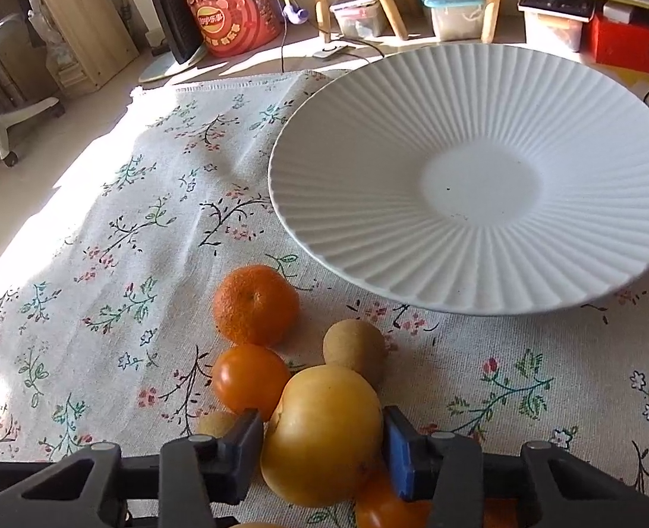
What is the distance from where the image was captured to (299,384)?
0.411 feet

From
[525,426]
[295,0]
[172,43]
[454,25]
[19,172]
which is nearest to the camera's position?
[525,426]

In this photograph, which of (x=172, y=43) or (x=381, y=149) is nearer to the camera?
(x=381, y=149)

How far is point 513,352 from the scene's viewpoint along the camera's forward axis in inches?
6.35

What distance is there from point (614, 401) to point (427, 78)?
0.214 meters

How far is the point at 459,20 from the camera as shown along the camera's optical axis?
963 mm

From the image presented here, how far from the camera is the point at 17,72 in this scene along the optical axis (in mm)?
1544

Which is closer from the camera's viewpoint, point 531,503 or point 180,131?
point 531,503

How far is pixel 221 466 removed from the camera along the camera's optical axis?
91 millimetres

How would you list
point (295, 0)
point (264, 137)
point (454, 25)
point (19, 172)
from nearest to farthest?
point (264, 137) < point (454, 25) < point (295, 0) < point (19, 172)

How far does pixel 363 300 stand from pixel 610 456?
0.416ft

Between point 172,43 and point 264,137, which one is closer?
point 264,137

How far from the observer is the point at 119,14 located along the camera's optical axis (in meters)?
1.506

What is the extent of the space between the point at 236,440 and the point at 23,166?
1.648m

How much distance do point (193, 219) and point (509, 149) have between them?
18.9 cm

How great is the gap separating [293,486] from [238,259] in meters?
0.138

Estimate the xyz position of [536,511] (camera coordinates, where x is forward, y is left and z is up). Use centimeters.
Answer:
(6.0, -3.7, -4.1)

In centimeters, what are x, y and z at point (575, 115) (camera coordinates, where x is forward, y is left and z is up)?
(21.4, -14.2, 8.8)

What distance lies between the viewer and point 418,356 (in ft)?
0.576

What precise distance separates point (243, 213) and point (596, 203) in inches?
7.25

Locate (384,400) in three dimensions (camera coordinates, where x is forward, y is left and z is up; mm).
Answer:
(168, -24, -53)

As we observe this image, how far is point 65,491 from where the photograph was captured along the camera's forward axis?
67 mm

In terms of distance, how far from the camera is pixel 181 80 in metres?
1.250
